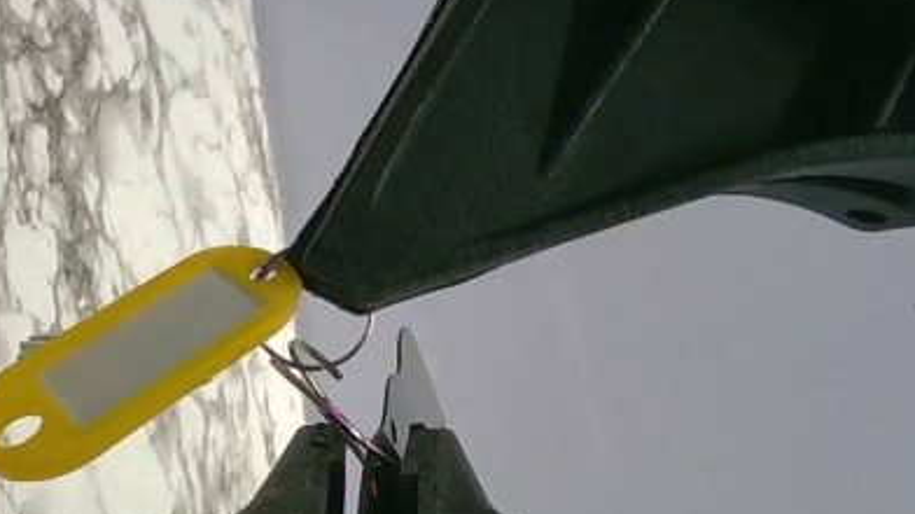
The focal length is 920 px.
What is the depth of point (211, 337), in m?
0.125
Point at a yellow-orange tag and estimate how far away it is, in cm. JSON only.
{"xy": [78, 393], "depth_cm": 11.9}
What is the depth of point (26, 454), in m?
0.116
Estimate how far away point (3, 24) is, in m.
0.488
